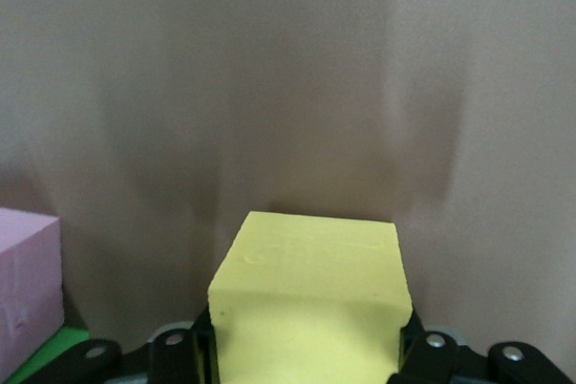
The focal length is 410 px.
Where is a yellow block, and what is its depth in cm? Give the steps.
Pixel: (311, 305)
Edge pixels: (210, 311), (410, 311)
Apparent span = 410 - 210 = 200 px
Actual span: about 5.9 cm
Depth = focal length * actual span / apparent span = 410 * 5.9 / 200 = 12.1 cm
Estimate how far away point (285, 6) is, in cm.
15.4
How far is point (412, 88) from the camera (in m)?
0.161
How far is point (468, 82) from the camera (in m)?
0.159
